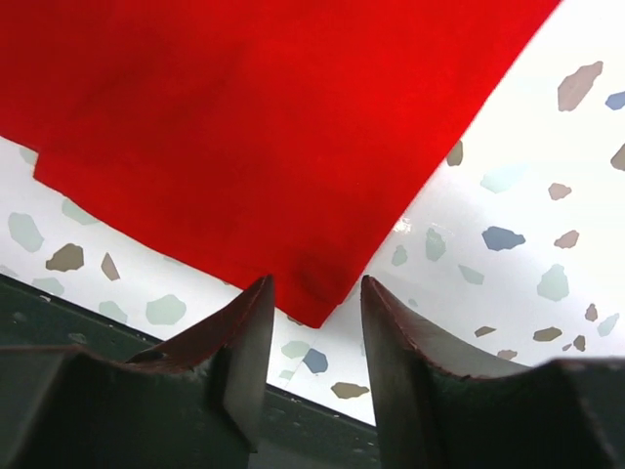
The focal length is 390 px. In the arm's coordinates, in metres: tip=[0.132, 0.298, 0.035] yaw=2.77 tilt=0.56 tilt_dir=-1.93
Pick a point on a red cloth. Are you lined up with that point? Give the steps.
Red cloth: at (255, 137)
Spot straight below the gripper: (317, 263)
Gap right in the image ≈ -0.025 m
Gap up in the image ≈ 0.055 m
Image right, in the arm's axes = (cos(yaw), sin(yaw)) = (cos(2.77), sin(2.77)) = (-0.932, 0.363)
Image up, in the arm's axes = (-sin(yaw), cos(yaw)) = (-0.363, -0.932)
Move = gap right × image right + gap up × image up = -0.025 × (-0.932, 0.363) + 0.055 × (-0.363, -0.932) = (0.003, -0.060) m
New position = tip + move = (0.132, 0.298) + (0.003, -0.060) = (0.135, 0.238) m
Distance to move = √(0.003² + (-0.060)²) = 0.060 m
Lined up (within 0.02 m)? 0.060 ≥ 0.02, so no
